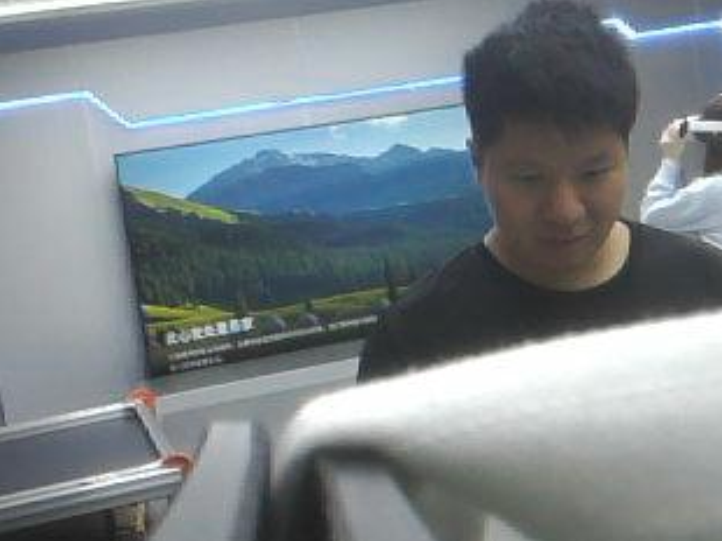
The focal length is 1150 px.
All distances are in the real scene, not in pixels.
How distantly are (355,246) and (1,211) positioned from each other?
56.68 inches

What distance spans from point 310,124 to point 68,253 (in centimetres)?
112.6

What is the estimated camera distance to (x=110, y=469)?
2.009 metres

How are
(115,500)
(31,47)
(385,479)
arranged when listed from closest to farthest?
(385,479)
(115,500)
(31,47)

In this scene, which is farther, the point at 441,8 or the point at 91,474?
the point at 441,8

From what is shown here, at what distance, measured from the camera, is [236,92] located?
4753 millimetres

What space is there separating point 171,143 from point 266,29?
648 millimetres

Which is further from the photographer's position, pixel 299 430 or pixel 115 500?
pixel 115 500

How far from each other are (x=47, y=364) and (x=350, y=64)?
1.765 metres

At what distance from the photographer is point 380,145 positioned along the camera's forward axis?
15.818ft

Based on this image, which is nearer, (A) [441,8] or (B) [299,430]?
(B) [299,430]

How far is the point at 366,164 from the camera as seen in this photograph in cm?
479.9

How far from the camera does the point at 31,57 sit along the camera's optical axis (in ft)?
15.070

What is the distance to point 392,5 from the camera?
4.924 meters

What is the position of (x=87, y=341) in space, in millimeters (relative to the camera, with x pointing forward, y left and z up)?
(4568, 1094, -285)

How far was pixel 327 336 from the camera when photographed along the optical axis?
15.405ft

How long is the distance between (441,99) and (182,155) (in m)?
1.130

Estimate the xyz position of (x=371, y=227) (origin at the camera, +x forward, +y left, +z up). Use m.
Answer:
(4.769, -0.043, 0.179)

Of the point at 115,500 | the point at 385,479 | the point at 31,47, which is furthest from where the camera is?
the point at 31,47

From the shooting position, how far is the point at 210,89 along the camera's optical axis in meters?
4.734

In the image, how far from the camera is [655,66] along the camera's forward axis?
5.293 meters

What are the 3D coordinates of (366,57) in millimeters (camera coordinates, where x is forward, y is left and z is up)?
(4873, -25, 911)

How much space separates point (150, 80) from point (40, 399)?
4.482 ft
